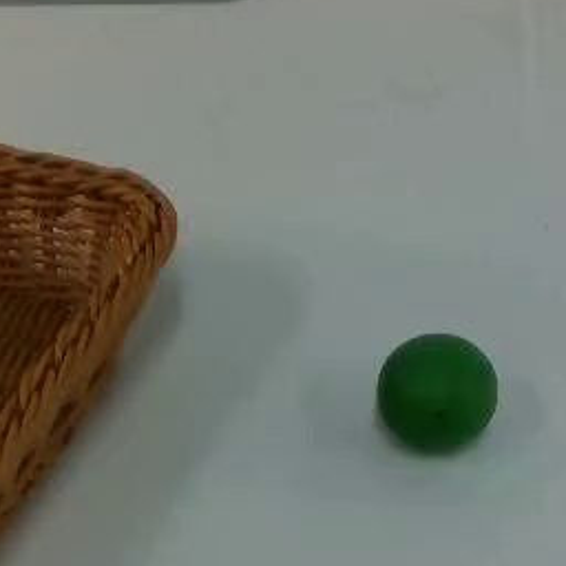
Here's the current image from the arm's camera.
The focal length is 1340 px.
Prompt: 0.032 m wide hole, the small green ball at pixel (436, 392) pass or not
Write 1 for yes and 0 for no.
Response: 0

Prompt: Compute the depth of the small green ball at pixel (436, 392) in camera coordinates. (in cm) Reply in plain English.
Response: Looking through the camera, the small green ball at pixel (436, 392) is about 48 cm away.

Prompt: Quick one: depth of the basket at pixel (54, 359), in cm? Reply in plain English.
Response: In camera coordinates, the basket at pixel (54, 359) has a depth of 46 cm.

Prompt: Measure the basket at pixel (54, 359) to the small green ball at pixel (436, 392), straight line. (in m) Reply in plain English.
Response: The distance of the basket at pixel (54, 359) from the small green ball at pixel (436, 392) is about 0.13 m.

